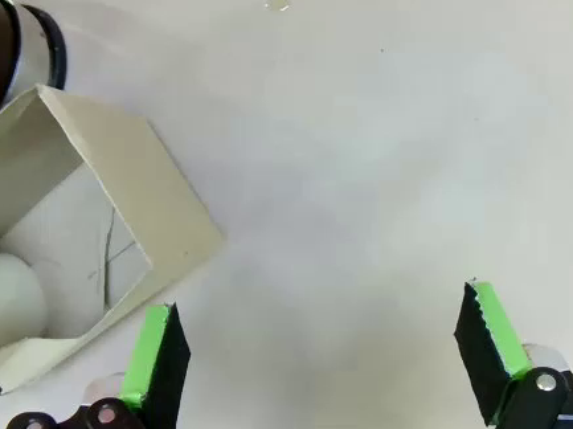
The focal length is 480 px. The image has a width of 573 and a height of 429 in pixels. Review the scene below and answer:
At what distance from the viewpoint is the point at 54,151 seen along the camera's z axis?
22.7 centimetres

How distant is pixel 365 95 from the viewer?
235 mm

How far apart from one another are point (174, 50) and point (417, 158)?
0.144 metres

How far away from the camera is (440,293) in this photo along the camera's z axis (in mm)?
230

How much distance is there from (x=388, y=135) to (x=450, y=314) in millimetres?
95

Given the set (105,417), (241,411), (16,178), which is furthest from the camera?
(241,411)

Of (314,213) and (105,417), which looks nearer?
(105,417)

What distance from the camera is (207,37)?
0.815 ft

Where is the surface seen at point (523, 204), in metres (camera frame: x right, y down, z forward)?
(0.119, -0.004, 0.222)

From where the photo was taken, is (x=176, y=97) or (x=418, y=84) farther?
(x=176, y=97)

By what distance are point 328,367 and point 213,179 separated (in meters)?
0.115

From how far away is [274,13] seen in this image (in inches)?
9.53

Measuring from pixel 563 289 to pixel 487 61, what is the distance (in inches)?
4.91

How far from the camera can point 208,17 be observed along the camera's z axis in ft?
0.814

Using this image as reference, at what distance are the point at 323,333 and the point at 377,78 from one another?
132mm

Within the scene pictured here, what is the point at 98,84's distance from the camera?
0.260 meters

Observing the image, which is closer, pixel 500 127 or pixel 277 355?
pixel 500 127

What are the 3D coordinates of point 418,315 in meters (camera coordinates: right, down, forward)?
(0.066, 0.051, 0.232)

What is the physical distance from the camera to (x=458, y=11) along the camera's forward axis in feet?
0.740

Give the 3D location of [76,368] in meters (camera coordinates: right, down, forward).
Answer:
(-0.128, 0.095, 0.265)

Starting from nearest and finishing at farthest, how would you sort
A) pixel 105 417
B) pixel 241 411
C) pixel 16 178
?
pixel 105 417, pixel 16 178, pixel 241 411

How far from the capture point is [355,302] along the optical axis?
237 mm

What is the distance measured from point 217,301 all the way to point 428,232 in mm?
114
